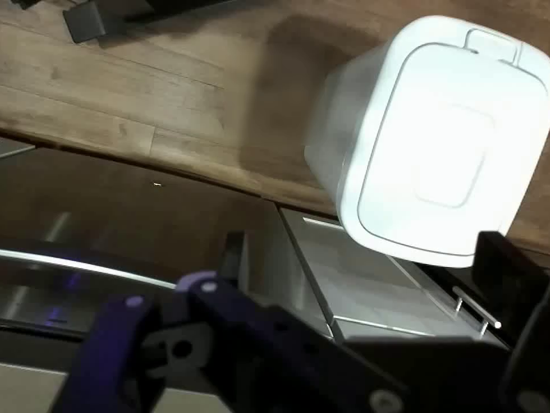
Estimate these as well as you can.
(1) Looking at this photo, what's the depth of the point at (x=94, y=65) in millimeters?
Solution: 1115 millimetres
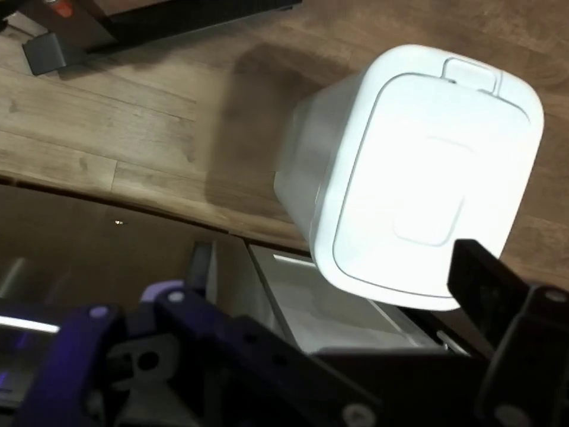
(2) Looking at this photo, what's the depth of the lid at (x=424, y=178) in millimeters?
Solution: 667 millimetres
